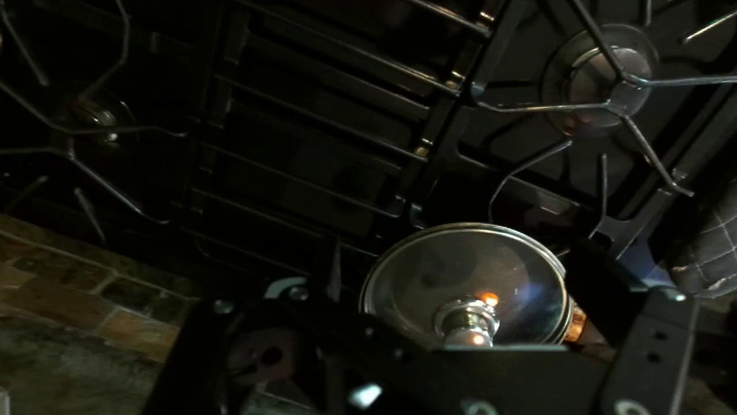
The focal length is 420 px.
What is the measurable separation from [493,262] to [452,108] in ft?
0.48

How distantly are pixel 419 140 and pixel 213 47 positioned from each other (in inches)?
7.94

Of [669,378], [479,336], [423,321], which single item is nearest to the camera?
[669,378]

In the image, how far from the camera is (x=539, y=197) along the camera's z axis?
416 millimetres

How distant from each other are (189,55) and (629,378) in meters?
0.40

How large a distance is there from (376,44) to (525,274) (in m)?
0.25

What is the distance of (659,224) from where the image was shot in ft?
1.45

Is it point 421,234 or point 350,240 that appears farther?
point 350,240

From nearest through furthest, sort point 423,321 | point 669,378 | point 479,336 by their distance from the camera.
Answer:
point 669,378
point 479,336
point 423,321

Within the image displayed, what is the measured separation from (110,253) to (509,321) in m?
0.48

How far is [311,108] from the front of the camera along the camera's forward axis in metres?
0.40

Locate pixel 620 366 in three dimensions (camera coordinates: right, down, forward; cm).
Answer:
(4.8, 3.0, 8.1)

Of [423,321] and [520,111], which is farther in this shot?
[423,321]

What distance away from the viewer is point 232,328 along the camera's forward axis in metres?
0.10

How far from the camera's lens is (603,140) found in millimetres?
390

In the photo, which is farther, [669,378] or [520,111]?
[520,111]

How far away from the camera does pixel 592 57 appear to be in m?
0.35

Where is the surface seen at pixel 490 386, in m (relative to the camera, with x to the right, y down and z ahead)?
(0.023, 0.034, 0.081)

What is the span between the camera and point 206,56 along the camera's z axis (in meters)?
0.38

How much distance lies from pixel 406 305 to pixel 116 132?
31.8 cm

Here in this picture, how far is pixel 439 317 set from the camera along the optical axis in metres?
0.39

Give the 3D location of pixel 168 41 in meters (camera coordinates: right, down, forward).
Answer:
(-0.178, -0.147, 0.371)

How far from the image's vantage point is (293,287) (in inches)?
4.55
